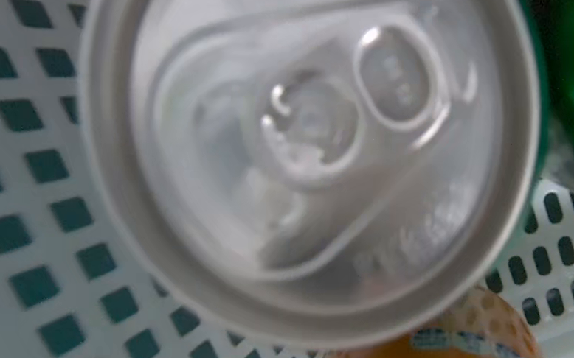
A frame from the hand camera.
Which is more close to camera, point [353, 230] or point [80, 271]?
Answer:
point [353, 230]
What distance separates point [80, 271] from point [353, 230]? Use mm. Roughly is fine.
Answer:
82
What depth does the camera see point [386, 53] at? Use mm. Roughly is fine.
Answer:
57
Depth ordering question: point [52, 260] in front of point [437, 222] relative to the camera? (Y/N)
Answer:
N.
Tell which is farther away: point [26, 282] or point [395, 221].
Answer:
point [26, 282]
